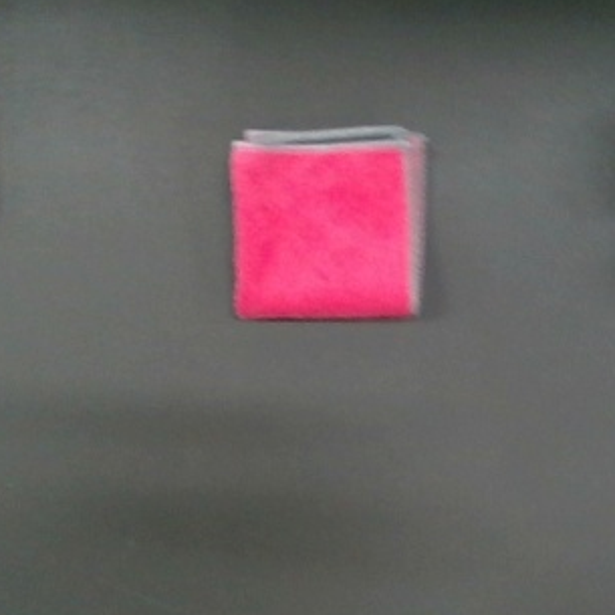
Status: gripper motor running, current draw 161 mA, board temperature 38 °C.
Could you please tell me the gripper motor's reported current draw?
The gripper motor's reported current draw is 161 mA.
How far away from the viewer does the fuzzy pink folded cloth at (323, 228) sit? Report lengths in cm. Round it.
51 centimetres
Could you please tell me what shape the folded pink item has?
The folded pink item is roughly square.
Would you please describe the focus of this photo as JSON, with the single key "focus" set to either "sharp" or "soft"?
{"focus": "soft"}
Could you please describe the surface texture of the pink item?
Fuzzy and soft-looking
